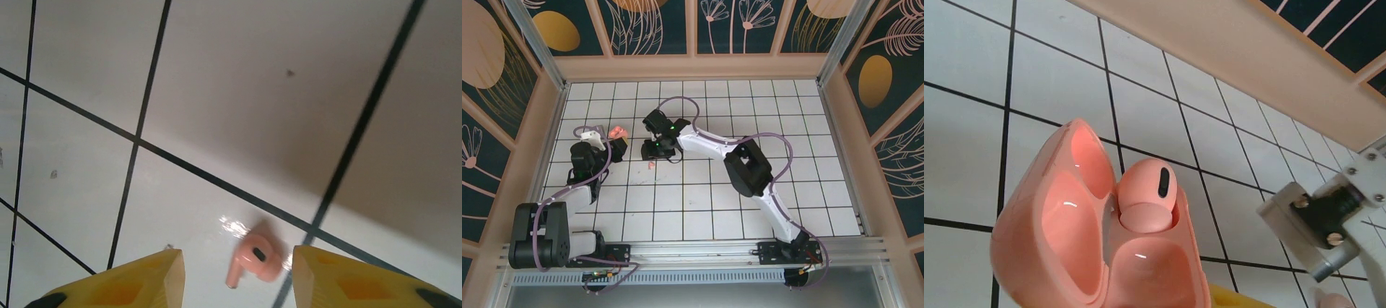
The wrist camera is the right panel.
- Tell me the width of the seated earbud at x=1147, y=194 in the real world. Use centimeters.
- 1.4 centimeters or so.
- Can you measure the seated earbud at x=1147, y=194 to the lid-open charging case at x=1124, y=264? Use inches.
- Around 0.7 inches.
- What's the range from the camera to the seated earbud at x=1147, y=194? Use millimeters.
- About 87 millimeters.
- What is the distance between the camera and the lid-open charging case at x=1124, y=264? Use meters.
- 0.075 meters from the camera.
